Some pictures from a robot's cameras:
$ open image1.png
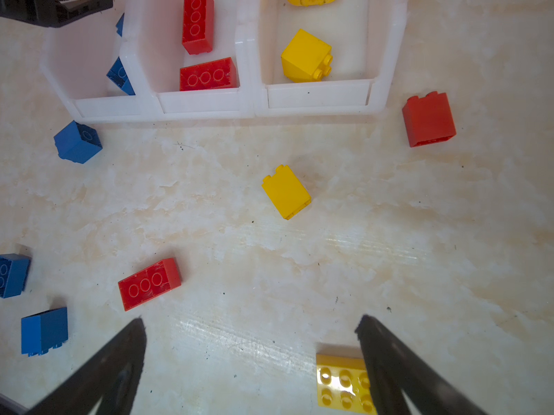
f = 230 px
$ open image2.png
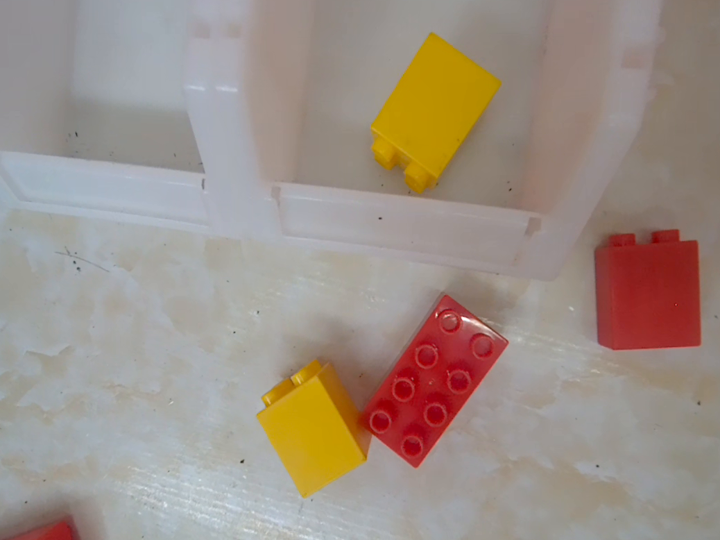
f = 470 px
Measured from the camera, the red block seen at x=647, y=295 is 7 inches away.
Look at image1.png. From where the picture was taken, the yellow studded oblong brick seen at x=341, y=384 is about 8 inches away.
